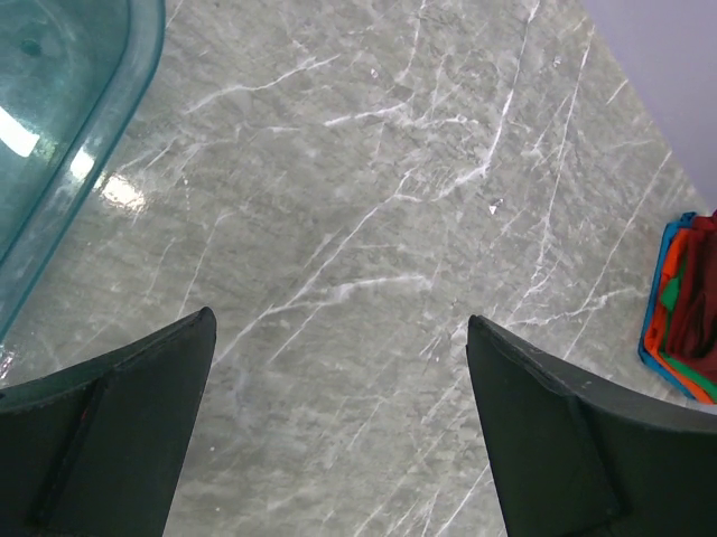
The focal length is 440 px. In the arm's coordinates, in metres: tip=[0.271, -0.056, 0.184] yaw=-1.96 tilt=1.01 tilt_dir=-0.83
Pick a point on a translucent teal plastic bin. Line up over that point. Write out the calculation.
Translucent teal plastic bin: pixel (78, 58)
Spot straight below the gripper: (204, 294)
Gap right in the image ≈ -0.074 m
Gap up in the image ≈ 0.138 m
Image right, in the arm's axes = (cos(yaw), sin(yaw)) = (cos(-1.96), sin(-1.96)) = (-0.379, -0.925)
Image up, in the arm's axes = (-sin(yaw), cos(yaw)) = (0.925, -0.379)
Move = gap right × image right + gap up × image up = -0.074 × (-0.379, -0.925) + 0.138 × (0.925, -0.379) = (0.156, 0.016) m
Goal = tip + move = (0.271, -0.056) + (0.156, 0.016) = (0.427, -0.040) m
Distance to move = √(0.156² + 0.016²) = 0.157 m
Already lined up (within 0.02 m)? 0.157 ≥ 0.02, so no
